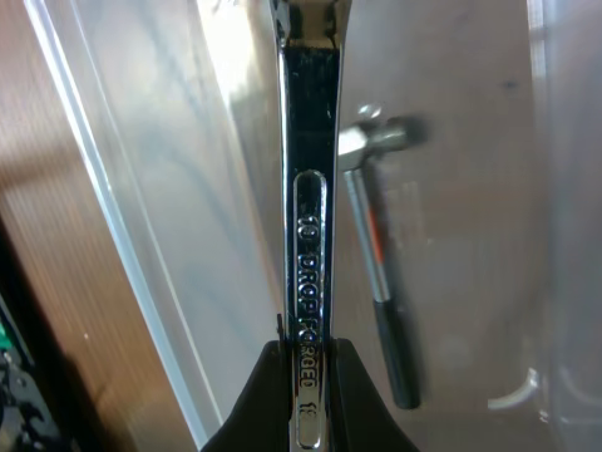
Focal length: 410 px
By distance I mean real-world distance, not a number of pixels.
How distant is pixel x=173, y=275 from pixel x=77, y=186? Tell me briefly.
Somewhere around 9.2 centimetres.
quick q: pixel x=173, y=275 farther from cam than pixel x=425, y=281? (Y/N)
Y.
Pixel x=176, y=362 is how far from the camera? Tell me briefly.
32.5 centimetres, roughly.
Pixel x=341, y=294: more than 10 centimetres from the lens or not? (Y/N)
Y.
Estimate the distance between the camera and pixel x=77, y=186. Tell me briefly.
It's about 28.5 centimetres away.
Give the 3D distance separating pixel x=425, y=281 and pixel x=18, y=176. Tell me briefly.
It comes to 29.5 centimetres.
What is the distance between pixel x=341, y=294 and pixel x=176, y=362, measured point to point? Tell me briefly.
Best guess: 15.5 centimetres.
